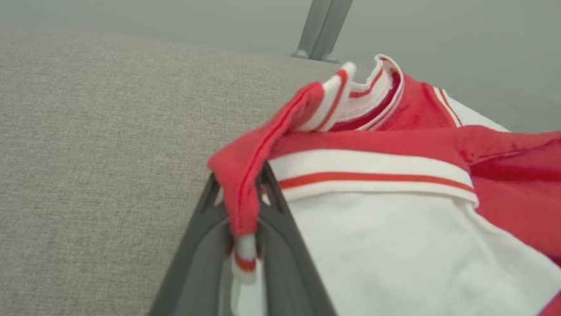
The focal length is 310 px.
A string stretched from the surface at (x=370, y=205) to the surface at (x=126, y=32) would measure 0.62 m.
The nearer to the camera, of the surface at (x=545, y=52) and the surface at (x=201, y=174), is the surface at (x=201, y=174).
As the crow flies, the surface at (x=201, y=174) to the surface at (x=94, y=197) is 0.06 m.
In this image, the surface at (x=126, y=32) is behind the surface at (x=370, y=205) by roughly 0.44 m.
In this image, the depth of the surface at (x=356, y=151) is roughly 0.15 m.
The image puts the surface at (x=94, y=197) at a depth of 0.16 m.
